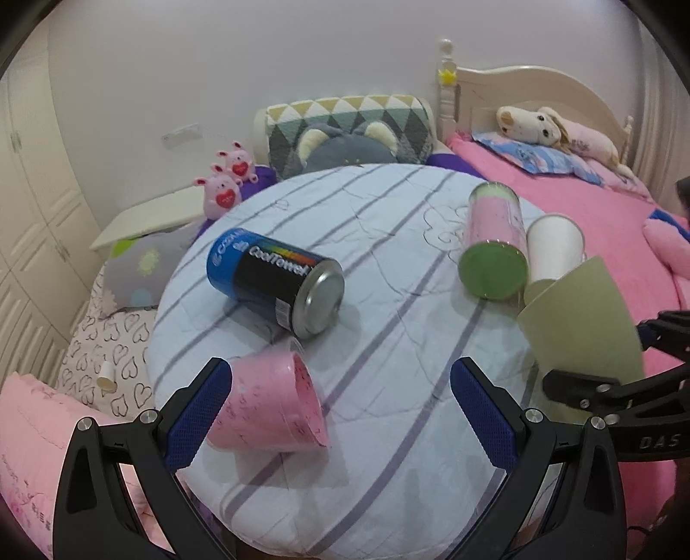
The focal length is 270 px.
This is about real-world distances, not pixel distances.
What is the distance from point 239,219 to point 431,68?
1.131 metres

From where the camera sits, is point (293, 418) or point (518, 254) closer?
point (293, 418)

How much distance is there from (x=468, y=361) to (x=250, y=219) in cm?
33.6

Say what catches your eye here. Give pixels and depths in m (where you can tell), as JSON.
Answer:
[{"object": "pink cup", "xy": [272, 405], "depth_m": 0.116}, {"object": "pink bed", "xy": [604, 207]}, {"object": "white cup", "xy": [554, 250], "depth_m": 0.174}, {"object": "cushion", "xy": [349, 149], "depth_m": 0.826}]

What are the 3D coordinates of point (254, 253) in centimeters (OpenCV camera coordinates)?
(-6.4, -2.3, 19.5)

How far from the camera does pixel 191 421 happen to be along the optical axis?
2.76 inches

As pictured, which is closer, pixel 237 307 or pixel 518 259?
pixel 518 259

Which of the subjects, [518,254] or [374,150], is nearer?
[518,254]

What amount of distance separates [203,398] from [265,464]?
0.092 metres

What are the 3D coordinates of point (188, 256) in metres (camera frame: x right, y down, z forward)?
(-0.199, -0.035, 0.312)

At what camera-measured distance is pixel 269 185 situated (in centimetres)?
86.7

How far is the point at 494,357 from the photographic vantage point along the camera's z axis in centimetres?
17.6

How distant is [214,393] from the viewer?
0.295 feet

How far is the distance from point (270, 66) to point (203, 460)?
1.270 m

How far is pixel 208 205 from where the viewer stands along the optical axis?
24.38 inches

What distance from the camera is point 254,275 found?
18.8 centimetres

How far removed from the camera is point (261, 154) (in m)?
0.949

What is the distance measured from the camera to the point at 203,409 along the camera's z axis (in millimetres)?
80
